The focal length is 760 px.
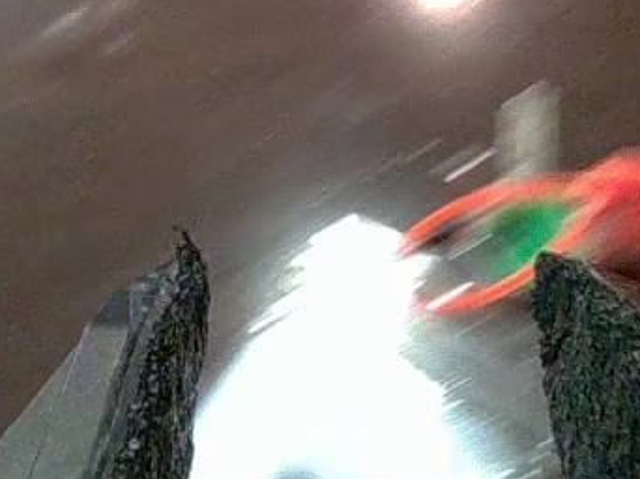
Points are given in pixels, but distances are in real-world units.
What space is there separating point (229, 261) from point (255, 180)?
0.023 metres

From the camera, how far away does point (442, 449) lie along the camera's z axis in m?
0.121

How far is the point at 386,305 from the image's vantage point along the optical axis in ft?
0.459

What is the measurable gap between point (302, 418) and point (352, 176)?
0.194 feet

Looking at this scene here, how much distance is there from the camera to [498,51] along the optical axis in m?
0.179

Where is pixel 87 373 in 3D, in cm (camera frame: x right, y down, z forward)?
(-2.6, 1.4, 8.0)

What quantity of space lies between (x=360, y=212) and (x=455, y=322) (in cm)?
3.6

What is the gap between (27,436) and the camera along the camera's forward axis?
74 mm

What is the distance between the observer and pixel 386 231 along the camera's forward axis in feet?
0.500

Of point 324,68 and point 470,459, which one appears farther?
point 324,68

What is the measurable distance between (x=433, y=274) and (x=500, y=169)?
0.096 feet

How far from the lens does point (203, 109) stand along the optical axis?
0.624 feet

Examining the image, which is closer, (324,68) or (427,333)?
(427,333)

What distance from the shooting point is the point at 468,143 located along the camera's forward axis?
0.162 meters

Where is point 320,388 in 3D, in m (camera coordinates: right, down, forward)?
(0.000, 0.026, 0.131)

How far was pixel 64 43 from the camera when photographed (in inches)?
8.71

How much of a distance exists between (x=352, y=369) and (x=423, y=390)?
1.3 cm

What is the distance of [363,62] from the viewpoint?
7.40 inches

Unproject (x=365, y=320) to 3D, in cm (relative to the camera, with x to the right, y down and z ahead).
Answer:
(0.8, 1.5, 13.9)
